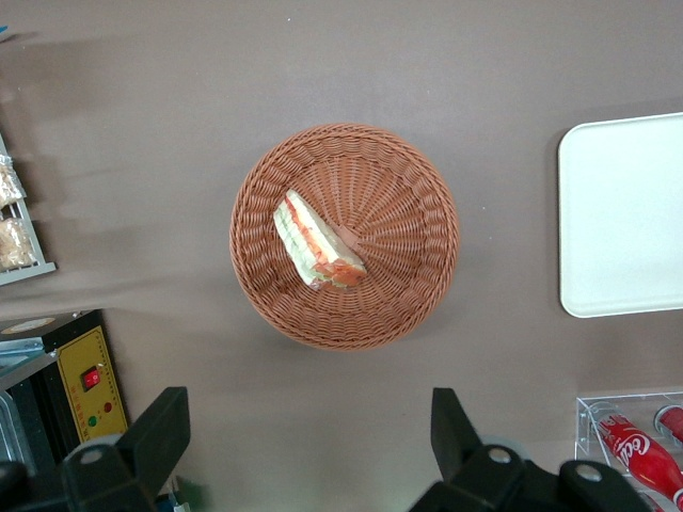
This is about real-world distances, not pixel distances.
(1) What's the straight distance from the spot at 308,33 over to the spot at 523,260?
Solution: 42.3 cm
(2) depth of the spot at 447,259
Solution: 52.6 cm
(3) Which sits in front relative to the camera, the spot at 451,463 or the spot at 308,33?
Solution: the spot at 451,463
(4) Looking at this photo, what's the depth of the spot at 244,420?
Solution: 64.5 cm
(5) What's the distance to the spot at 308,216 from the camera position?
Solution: 50.6 cm
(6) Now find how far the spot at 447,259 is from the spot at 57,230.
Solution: 55.7 cm
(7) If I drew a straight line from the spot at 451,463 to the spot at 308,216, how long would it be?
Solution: 41.1 cm
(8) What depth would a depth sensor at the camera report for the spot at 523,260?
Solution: 58.2 cm
